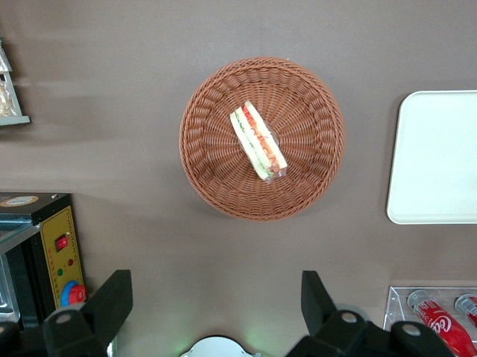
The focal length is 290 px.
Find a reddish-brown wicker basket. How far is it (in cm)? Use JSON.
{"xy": [209, 164], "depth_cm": 57.1}
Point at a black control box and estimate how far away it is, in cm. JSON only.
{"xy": [45, 253], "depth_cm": 52.0}
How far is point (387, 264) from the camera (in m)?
0.634
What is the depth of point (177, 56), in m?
0.525
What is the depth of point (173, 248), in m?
0.637
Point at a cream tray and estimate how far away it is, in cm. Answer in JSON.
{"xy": [436, 156], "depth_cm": 56.3}
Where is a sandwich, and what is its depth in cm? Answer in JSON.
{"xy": [257, 140], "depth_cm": 47.6}
